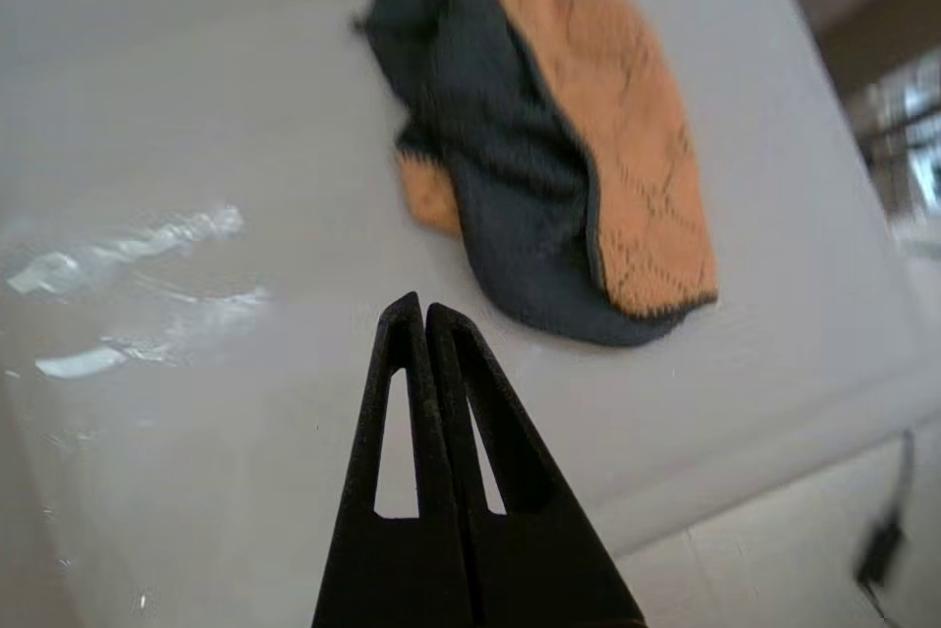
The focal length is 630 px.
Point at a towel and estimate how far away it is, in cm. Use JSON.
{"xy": [548, 176], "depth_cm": 23.9}
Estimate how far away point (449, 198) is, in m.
0.25
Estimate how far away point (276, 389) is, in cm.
24.5
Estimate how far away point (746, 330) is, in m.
0.28
